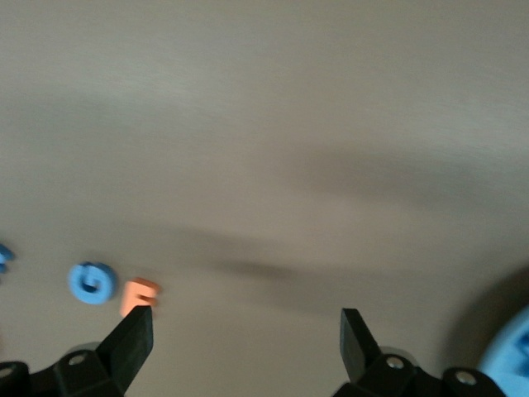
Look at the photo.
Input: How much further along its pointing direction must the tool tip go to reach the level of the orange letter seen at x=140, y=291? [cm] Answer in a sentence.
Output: To be level with the orange letter seen at x=140, y=291, the gripper must still advance 7.2 cm.
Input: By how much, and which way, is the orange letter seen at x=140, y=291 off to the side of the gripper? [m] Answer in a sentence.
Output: In the left-right direction, the orange letter seen at x=140, y=291 is displaced from the claw by 0.084 m left.
